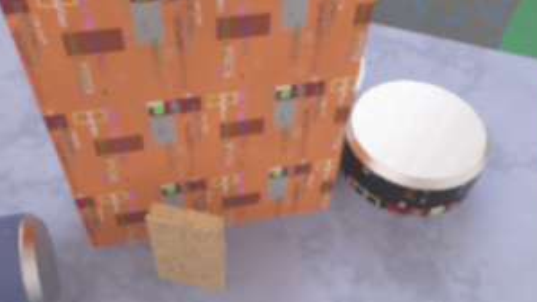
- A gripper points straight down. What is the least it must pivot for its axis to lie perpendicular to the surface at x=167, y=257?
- 90°.
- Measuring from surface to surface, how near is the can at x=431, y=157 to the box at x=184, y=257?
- 4 in.
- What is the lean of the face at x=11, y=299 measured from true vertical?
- 30°.
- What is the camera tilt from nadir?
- 42°.
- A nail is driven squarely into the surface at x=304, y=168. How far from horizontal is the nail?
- 0°.
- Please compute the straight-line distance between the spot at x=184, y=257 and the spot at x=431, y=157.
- 6 in.
